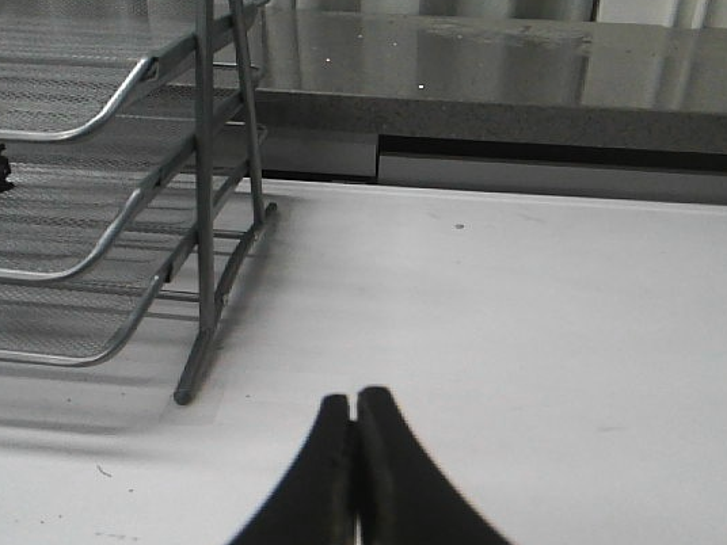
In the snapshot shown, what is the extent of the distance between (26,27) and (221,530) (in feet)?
1.502

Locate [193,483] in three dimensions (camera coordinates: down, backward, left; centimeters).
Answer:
(10.6, -33.9, 8.6)

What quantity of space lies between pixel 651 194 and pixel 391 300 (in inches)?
13.34

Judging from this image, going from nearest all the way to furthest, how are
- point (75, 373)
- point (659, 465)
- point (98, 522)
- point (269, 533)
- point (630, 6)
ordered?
point (269, 533)
point (98, 522)
point (659, 465)
point (75, 373)
point (630, 6)

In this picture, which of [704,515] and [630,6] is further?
[630,6]

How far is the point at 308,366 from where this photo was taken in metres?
0.425

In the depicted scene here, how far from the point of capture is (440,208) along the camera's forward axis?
0.654 metres

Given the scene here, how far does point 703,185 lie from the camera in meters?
0.672

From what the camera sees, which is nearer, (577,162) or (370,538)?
(370,538)

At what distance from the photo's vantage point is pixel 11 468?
34.2cm

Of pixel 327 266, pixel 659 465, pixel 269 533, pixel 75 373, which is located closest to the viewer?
pixel 269 533

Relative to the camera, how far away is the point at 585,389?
417 millimetres

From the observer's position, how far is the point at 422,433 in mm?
378

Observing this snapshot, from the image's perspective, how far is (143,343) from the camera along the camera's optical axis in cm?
43.9

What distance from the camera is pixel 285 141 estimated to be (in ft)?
2.260

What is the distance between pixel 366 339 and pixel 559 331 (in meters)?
0.136

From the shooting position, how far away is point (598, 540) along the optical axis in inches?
12.59

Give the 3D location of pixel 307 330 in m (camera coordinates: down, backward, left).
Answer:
(0.040, -0.462, 0.039)

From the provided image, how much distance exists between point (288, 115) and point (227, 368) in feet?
1.078

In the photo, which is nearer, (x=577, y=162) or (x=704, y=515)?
(x=704, y=515)

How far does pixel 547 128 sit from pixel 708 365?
11.37 inches

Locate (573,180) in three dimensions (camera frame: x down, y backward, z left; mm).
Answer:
(-93, -681, -212)

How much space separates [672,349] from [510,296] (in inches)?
4.51
